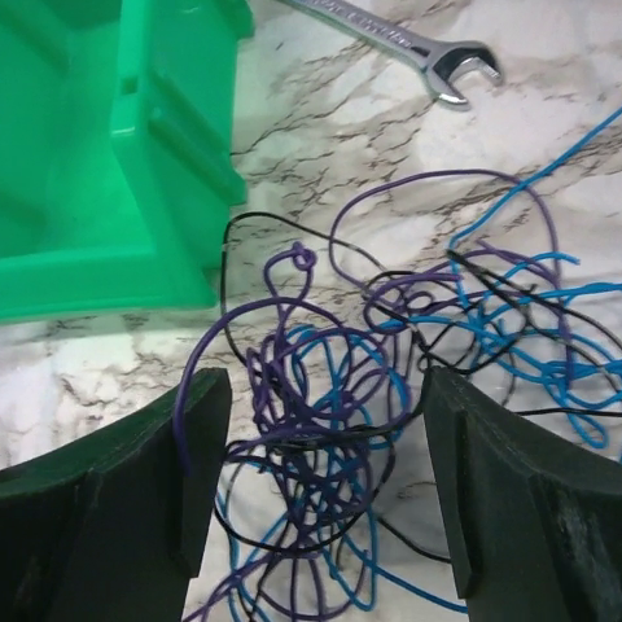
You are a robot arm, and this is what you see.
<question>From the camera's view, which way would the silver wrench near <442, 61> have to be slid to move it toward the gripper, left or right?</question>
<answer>left</answer>
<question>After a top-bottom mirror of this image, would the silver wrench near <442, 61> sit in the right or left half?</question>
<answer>right</answer>
